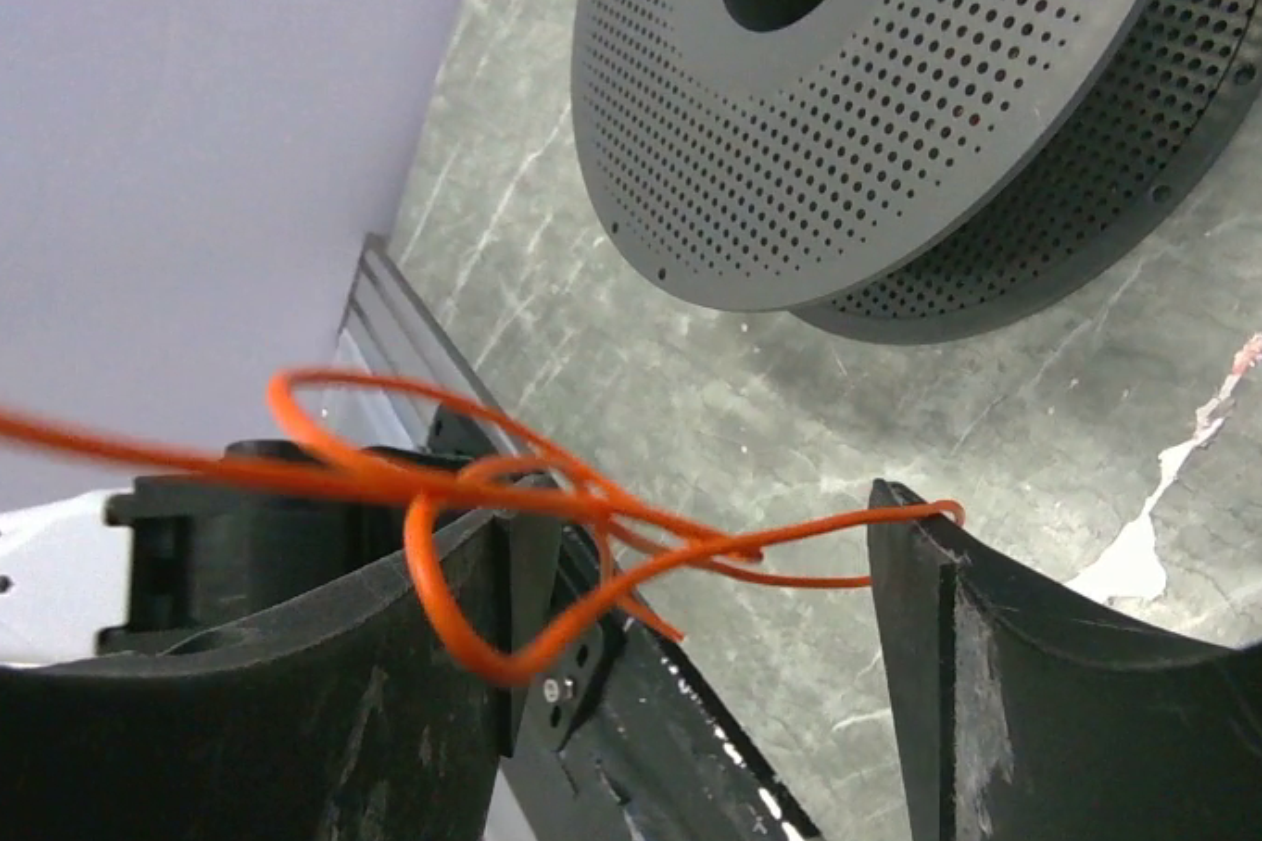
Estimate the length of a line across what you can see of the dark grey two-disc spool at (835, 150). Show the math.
True size ≈ 18.1 cm
Edges: (579, 150), (1216, 150)
Size in the image = 1216 - 579 = 637 px
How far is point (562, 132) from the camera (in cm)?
40.3
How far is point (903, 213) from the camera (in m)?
0.171
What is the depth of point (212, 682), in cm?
5.5
